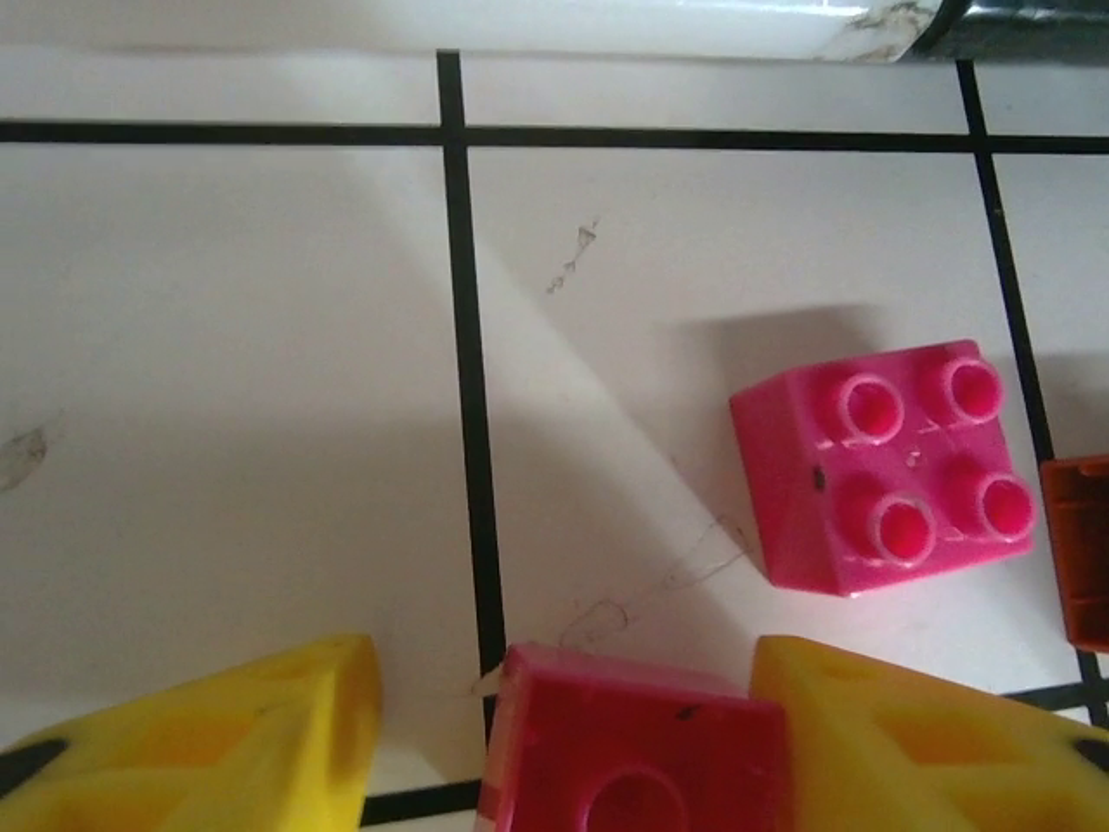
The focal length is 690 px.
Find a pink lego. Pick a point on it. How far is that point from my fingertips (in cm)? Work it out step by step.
Where the fingertips would meet: at (561, 669), depth ≈ 9.4 cm
Pink lego: at (884, 484), depth ≈ 9.2 cm
Ahead = object depth - fingertip depth = 9.2 - 9.4 = -0.2 cm
Right of the fingertips ≈ 4.4 cm
Down from the fingertips ≈ -2.5 cm
Total distance = √(ahead² + right² + down²) = √((-0.2)² + 4.4² + (-2.5)²) = 5.1 cm
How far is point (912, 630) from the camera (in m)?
0.11
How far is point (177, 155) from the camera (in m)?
0.10
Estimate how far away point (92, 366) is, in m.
0.10
